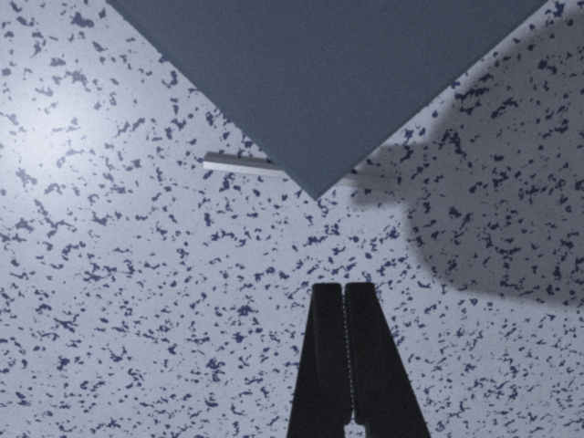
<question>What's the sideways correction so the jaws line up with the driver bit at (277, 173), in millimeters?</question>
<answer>15mm left.</answer>
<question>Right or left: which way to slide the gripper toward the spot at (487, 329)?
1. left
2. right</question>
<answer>2</answer>
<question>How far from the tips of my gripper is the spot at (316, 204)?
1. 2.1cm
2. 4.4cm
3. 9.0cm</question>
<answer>2</answer>
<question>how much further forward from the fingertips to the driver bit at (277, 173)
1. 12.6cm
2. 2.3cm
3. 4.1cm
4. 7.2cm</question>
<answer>3</answer>
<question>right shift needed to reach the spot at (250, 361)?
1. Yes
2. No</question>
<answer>2</answer>
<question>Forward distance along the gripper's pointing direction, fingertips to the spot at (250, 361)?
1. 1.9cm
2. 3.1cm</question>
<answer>1</answer>
